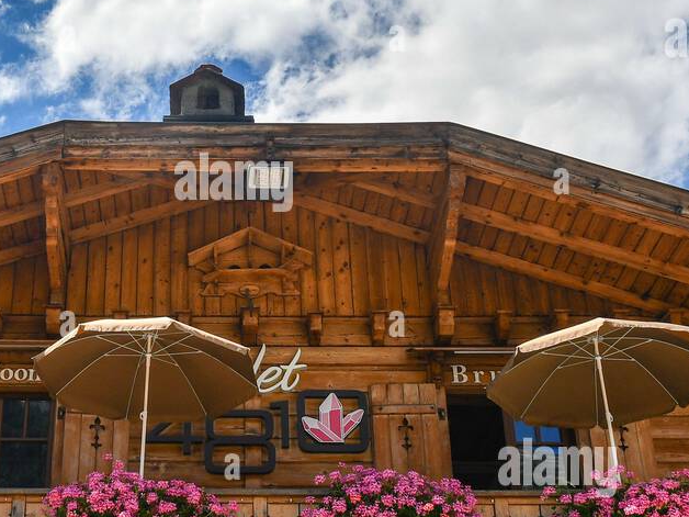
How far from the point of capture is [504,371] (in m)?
10.7

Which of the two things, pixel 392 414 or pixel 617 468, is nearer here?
pixel 617 468

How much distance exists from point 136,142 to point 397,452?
13.0ft

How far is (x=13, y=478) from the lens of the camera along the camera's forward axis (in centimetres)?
1179

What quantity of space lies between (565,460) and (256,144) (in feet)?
14.5

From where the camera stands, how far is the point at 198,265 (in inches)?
502

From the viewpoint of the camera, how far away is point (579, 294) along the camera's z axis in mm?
13155

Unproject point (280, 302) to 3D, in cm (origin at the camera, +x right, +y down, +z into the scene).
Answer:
(-68, 46, 1271)

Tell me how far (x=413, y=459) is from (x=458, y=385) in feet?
3.33

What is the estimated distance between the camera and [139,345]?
33.6ft

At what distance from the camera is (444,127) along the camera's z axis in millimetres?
11811

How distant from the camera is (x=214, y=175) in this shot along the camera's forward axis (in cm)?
1221

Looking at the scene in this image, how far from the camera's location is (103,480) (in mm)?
9526

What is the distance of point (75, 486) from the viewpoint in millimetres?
9475

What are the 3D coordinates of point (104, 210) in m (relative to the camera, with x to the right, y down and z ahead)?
(-2.58, -0.52, 12.79)

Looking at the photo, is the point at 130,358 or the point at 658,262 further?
the point at 658,262

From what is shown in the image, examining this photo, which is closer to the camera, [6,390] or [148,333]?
[148,333]

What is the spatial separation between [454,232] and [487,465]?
7.94 feet

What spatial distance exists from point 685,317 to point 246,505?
563 cm

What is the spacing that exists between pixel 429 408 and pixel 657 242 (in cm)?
286

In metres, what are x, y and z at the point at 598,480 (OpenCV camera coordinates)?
(2.08, 1.82, 10.22)
